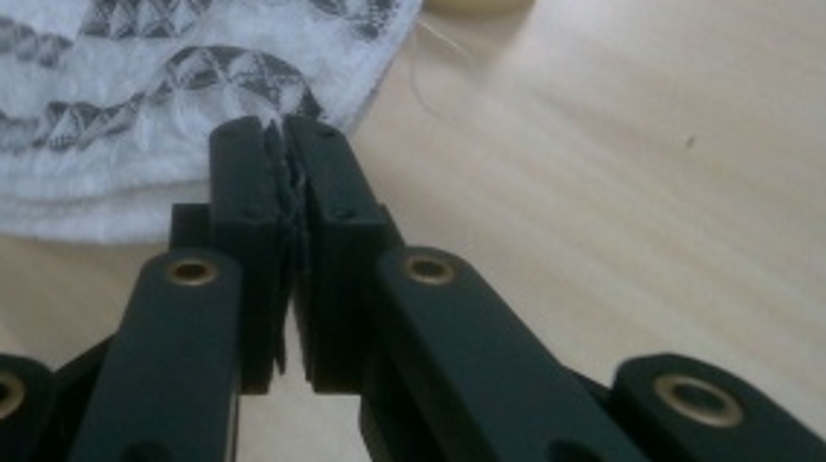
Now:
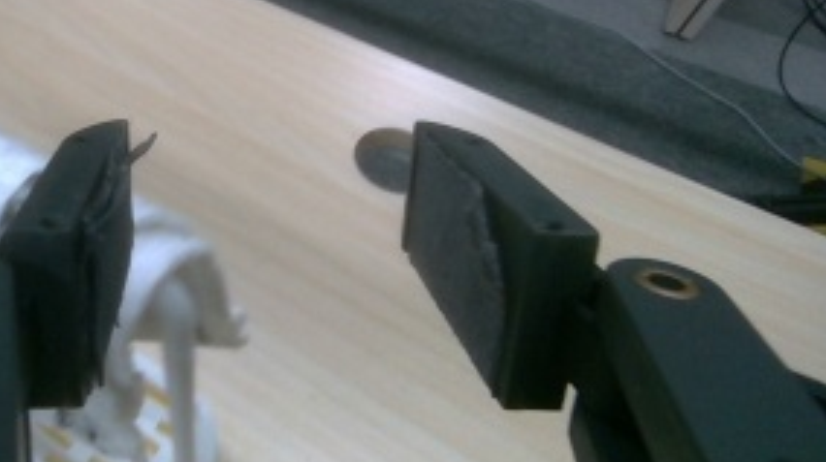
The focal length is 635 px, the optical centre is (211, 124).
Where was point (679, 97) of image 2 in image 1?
out of view
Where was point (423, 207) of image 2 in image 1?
on the gripper
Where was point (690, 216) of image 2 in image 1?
out of view
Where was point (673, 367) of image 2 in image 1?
on the gripper
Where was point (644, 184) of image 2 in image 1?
out of view
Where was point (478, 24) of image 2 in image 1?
out of view
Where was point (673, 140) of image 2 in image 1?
out of view
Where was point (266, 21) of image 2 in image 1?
out of view
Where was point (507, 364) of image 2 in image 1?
on the gripper
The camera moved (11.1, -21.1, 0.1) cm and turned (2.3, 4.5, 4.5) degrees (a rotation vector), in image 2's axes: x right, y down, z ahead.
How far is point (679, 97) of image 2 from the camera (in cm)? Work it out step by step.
Match in image 1: out of view, so can't triangulate
Depth by eye: about 127.7 cm
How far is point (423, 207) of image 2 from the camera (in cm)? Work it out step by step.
Match in image 1: it moves with the camera, so can't triangulate
Depth by eye: about 9.7 cm
